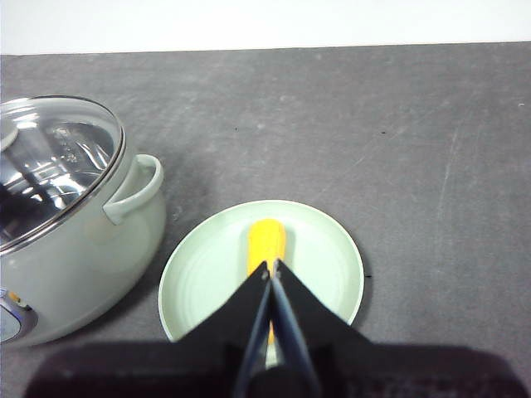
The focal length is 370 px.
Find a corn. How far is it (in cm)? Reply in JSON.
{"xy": [267, 240], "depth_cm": 37.3}
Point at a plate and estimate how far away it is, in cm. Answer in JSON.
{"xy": [199, 278], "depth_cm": 39.4}
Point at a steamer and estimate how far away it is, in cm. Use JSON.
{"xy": [57, 240], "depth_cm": 29.6}
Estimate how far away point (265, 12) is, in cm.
73.5
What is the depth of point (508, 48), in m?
0.65
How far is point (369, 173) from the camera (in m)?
0.48
